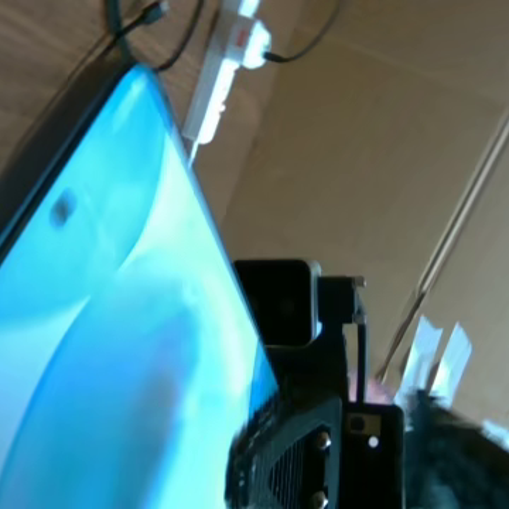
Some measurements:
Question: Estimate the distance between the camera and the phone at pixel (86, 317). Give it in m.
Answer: 0.066

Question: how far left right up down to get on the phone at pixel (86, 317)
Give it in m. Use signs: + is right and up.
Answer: [-0.022, +0.035]

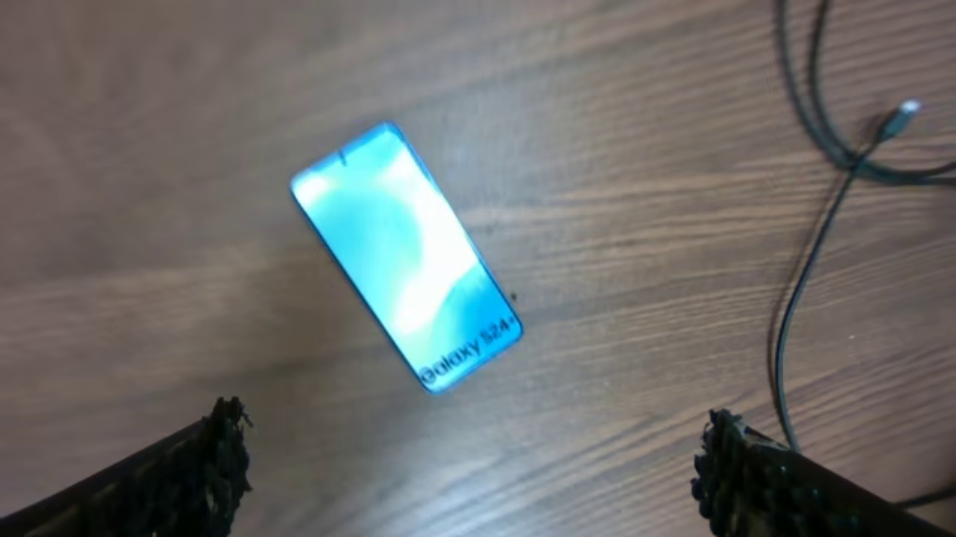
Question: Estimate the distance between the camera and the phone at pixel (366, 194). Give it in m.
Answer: 0.292

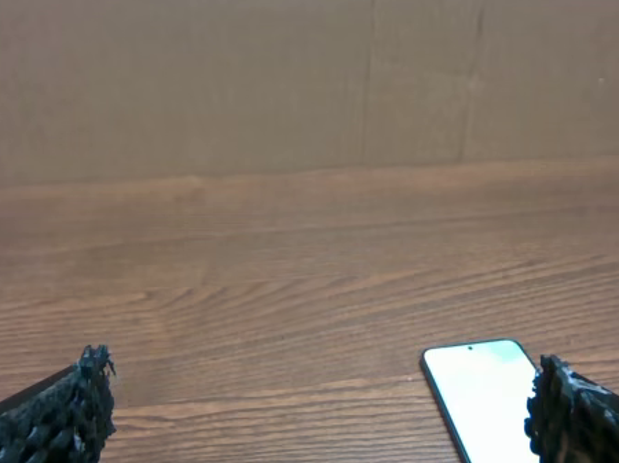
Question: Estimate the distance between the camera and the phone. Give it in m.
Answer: 0.307

